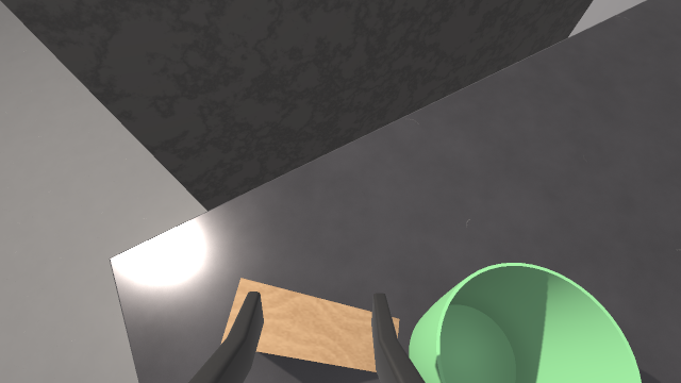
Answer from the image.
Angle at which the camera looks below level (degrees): 63
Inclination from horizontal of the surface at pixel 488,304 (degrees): 86
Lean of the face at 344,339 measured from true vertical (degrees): 58
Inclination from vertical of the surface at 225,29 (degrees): 0
